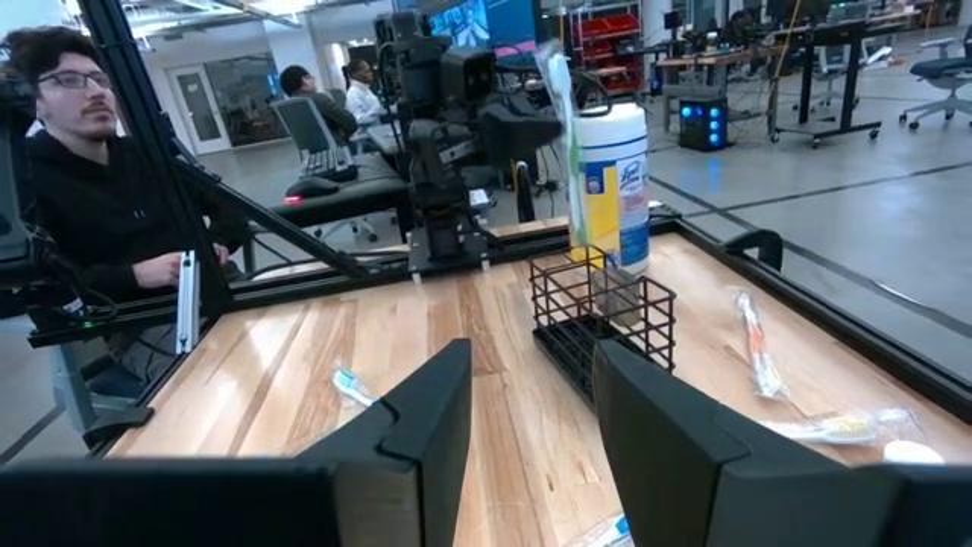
(1) How far ahead of your fingertips is the white cap at (902, 450), counting only the way the gripper faces? Roughly is fine.
Solution: 7 in
(2) How do I reposition the tool tip sideways and up or down so it's aimed at the white cap at (902, 450)? Roughly is fine.
Solution: 11 in to the right, then 7 in down
